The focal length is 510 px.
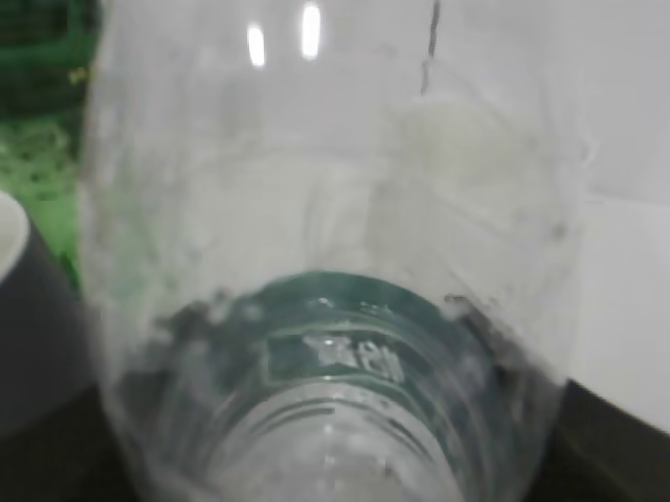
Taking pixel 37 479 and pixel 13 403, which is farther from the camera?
pixel 13 403

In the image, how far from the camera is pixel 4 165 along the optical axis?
0.20 meters

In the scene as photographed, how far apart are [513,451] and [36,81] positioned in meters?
0.19

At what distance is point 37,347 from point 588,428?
0.12 meters

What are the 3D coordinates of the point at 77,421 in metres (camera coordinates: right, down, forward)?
(-0.036, 0.027, 0.072)

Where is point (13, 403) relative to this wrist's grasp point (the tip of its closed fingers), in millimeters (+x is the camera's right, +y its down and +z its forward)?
(-75, 15, 1)

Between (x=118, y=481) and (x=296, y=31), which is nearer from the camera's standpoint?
(x=118, y=481)

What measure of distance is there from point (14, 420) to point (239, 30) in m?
0.27

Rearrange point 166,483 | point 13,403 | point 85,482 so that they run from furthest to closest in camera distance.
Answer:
point 13,403
point 166,483
point 85,482

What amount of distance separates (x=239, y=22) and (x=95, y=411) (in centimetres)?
30.1

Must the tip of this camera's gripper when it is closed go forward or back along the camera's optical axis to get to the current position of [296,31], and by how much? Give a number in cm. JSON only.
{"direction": "forward", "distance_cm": 20.6}

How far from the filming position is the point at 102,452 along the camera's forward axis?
65 mm

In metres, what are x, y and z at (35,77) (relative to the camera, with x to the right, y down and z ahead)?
(-0.108, -0.055, 0.185)

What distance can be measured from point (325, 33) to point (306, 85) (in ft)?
0.11

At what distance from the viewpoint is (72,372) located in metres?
0.14

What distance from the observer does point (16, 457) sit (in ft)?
0.21

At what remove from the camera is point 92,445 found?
6.6cm

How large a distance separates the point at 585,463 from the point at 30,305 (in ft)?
0.40

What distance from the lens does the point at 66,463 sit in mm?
62

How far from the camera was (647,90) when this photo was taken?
0.30 metres

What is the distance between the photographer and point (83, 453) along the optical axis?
0.211 feet

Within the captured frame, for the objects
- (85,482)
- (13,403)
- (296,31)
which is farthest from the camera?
(296,31)

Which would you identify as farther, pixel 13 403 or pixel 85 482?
pixel 13 403

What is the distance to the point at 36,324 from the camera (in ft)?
0.41

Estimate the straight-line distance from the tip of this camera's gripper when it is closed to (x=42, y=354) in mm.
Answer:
72

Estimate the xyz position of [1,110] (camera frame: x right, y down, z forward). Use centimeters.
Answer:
(-12.0, -4.4, 18.5)
